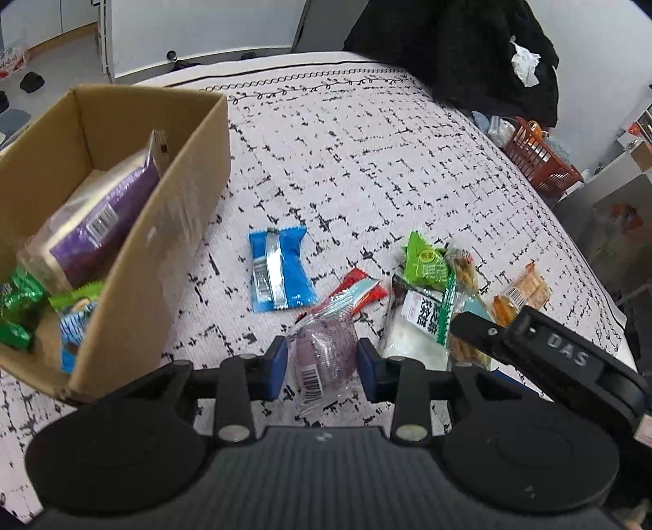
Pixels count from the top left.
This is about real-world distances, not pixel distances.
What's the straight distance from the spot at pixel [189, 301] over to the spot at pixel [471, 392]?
18.0 centimetres

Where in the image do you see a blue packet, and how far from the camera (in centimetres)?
[281, 268], 20.8 centimetres

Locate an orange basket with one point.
[537, 163]

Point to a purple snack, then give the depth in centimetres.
[322, 354], 13.3 centimetres

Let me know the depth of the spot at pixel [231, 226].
23.5 centimetres

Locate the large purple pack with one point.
[98, 228]

